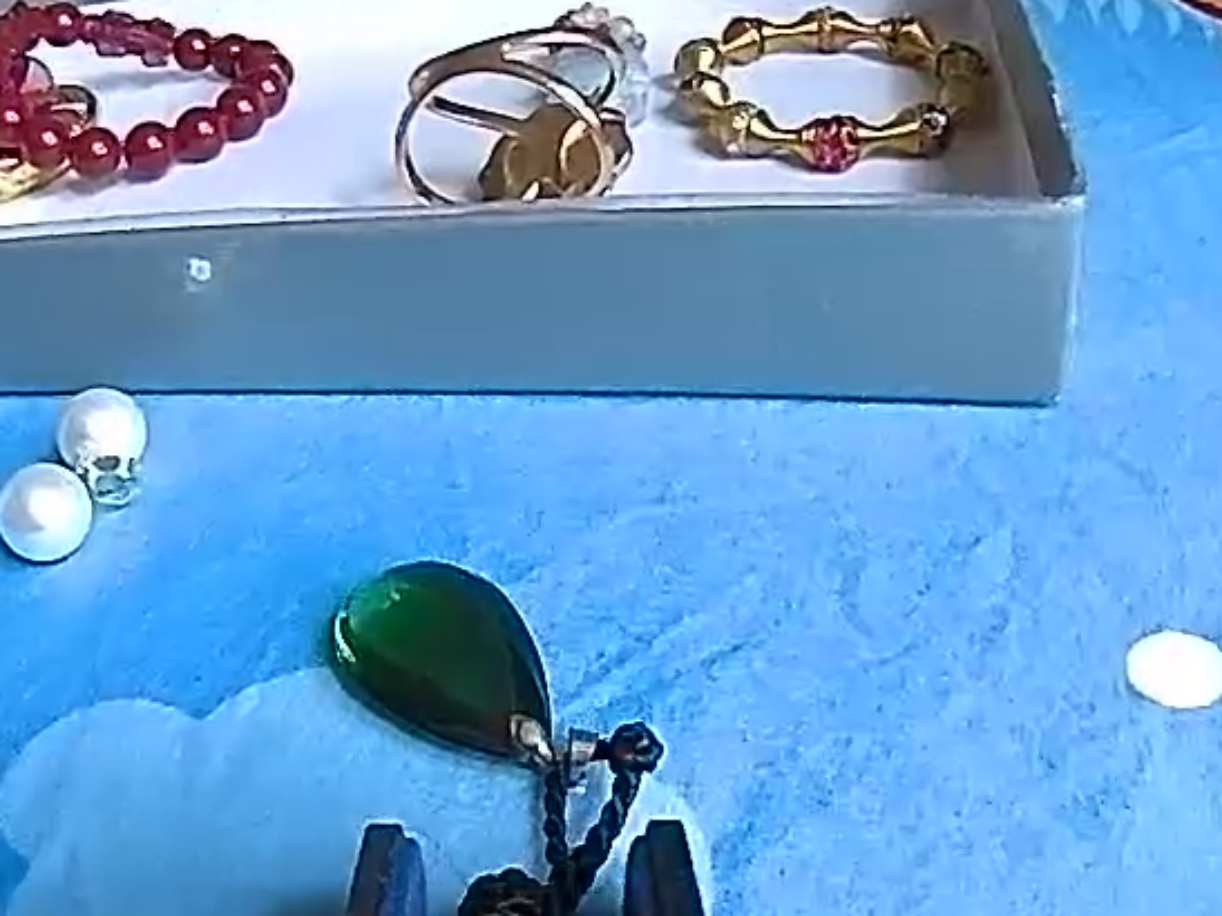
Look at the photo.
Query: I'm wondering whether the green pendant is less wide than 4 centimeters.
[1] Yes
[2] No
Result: 1
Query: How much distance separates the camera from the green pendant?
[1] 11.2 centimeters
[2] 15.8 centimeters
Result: 2
